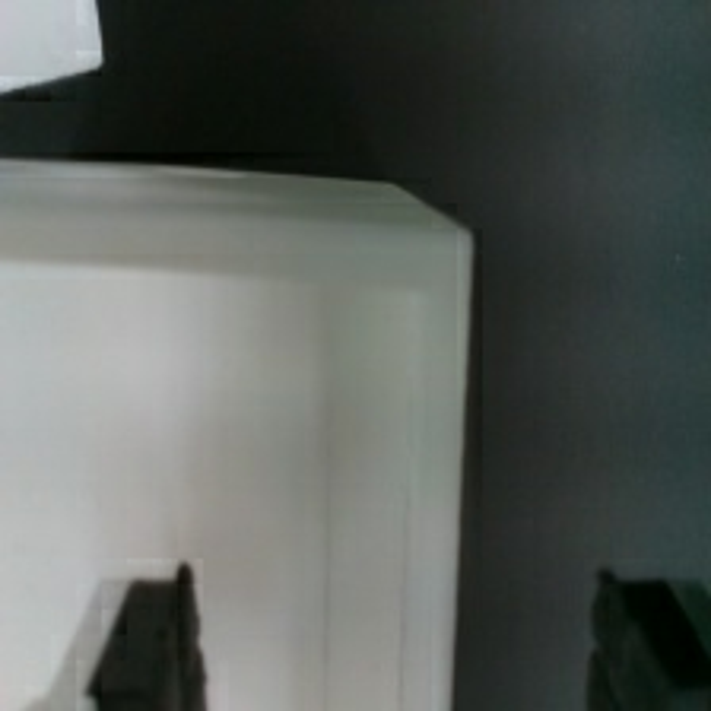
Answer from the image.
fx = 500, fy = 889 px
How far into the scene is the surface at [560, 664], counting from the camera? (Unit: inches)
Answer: 8.0
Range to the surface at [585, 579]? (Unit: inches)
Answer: 7.8
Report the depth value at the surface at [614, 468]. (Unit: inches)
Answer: 7.6
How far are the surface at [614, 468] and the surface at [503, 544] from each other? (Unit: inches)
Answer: 1.8
